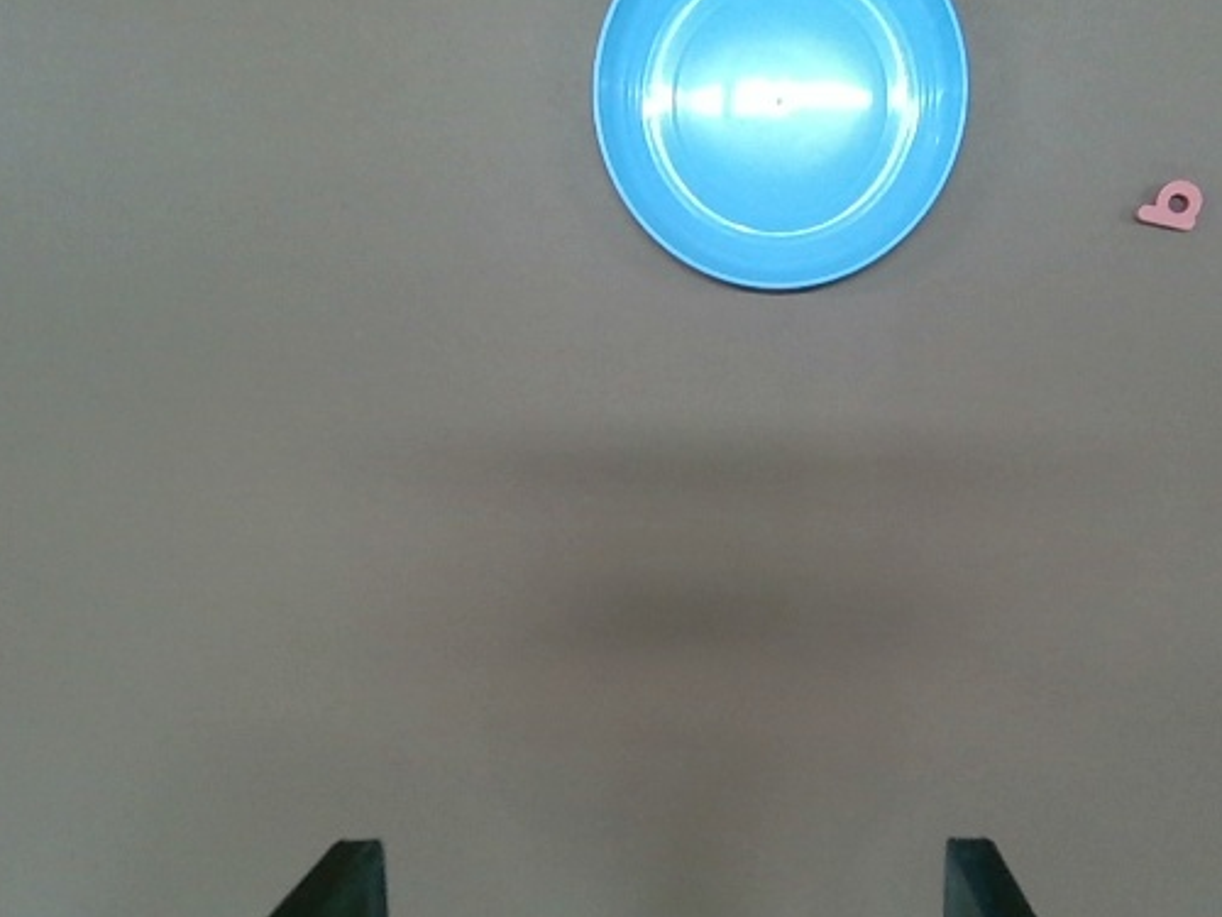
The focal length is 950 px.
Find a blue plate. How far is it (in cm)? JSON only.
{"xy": [783, 86], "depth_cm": 51.0}
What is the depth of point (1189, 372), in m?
0.550
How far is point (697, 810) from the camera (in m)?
0.636
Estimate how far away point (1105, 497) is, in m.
0.571
